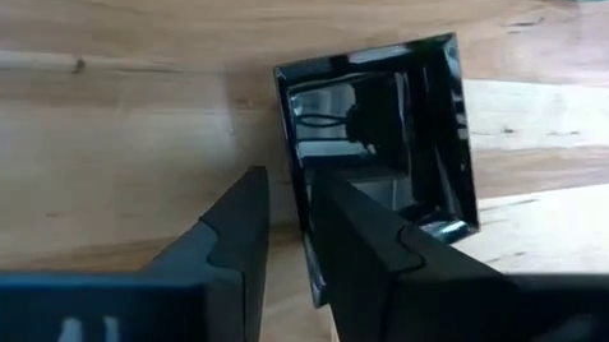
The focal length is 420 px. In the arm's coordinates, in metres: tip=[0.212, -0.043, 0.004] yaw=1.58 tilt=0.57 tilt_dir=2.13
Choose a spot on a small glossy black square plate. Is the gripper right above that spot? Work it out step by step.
Small glossy black square plate: pixel (377, 133)
Spot straight below the gripper: (274, 180)
Gap right in the image ~ 0.022 m
Gap up in the image ~ 0.015 m
Image right, in the arm's axes = (cos(yaw), sin(yaw)) = (cos(1.58), sin(1.58)) = (-0.009, 1.000)
Image up, in the arm's axes = (-sin(yaw), cos(yaw)) = (-1.000, -0.009)
Move = gap right * image right + gap up * image up = 0.022 * (-0.009, 1.000) + 0.015 * (-1.000, -0.009) = (-0.015, 0.022) m
New position = tip + move = (0.212, -0.043) + (-0.015, 0.022) = (0.197, -0.021) m
Length of the move = sqrt((-0.015)**2 + 0.022**2) = 0.027 m
Lined up (within 0.02 m)? 0.027 >= 0.02, so no
